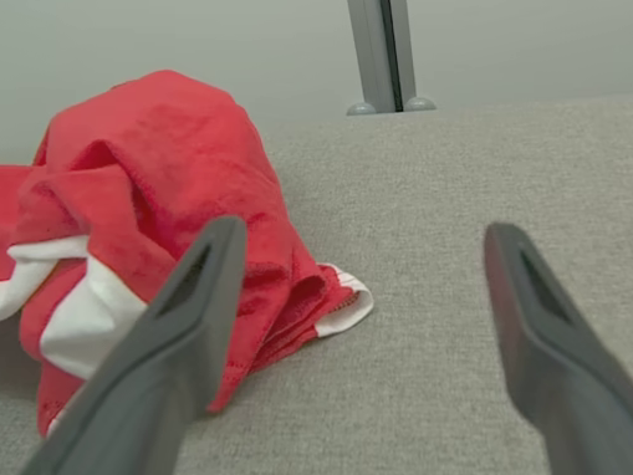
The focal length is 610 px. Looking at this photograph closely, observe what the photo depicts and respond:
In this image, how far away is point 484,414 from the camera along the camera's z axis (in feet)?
0.673

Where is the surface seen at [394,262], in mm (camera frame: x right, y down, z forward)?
(36, 11, 276)

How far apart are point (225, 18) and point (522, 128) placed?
0.443 metres

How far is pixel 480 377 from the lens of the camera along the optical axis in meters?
0.216

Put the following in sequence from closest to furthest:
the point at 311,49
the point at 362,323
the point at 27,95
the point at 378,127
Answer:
the point at 362,323, the point at 378,127, the point at 311,49, the point at 27,95

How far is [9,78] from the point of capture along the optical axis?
813mm

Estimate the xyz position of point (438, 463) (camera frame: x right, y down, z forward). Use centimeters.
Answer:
(3.9, 7.2, 19.5)

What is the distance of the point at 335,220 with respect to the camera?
1.029ft

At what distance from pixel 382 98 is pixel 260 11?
17.3 cm

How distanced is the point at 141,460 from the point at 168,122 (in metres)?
0.178

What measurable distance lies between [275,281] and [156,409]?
0.487 ft

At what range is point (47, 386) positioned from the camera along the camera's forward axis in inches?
8.60

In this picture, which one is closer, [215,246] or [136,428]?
[136,428]

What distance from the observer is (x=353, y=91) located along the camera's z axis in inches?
28.34

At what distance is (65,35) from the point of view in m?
0.757

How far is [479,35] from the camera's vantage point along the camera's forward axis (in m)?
0.650

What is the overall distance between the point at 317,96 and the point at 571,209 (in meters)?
0.493

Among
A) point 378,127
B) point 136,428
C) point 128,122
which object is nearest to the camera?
point 136,428

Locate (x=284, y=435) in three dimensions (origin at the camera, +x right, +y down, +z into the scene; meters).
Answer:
(-0.011, 0.068, 0.215)

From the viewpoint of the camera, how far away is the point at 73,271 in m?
0.196

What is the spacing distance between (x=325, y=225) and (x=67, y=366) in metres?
0.147

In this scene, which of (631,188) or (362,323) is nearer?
(362,323)

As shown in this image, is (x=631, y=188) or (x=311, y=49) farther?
(x=311, y=49)
